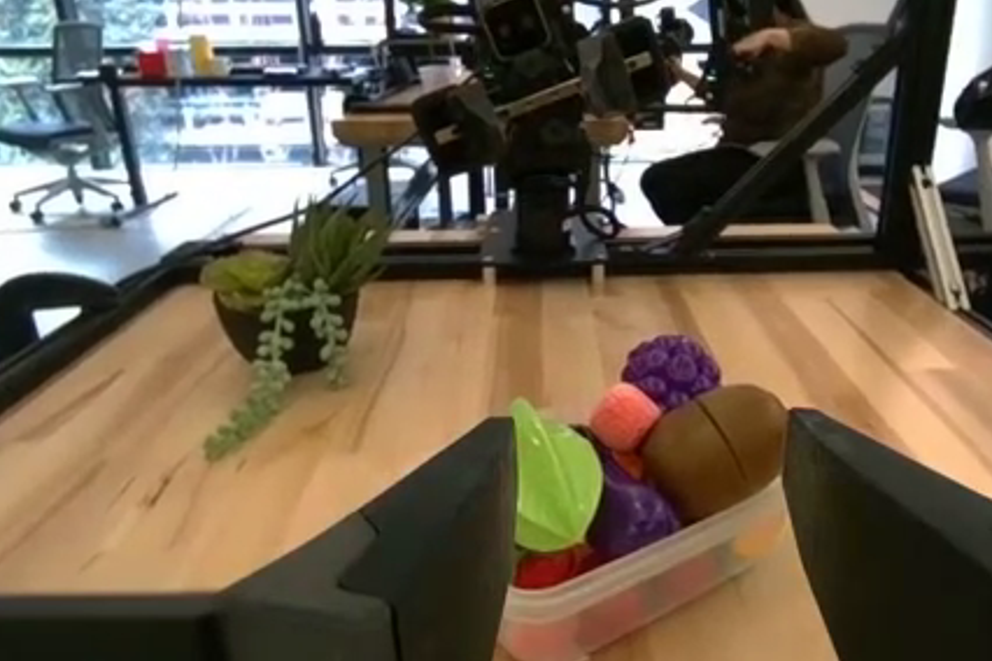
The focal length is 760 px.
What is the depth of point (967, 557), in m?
0.063
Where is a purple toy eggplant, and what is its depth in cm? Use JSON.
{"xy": [639, 520], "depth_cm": 30.1}
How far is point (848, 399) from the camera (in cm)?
51.4
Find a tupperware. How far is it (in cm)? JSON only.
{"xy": [564, 620], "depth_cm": 27.6}
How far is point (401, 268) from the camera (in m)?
0.763
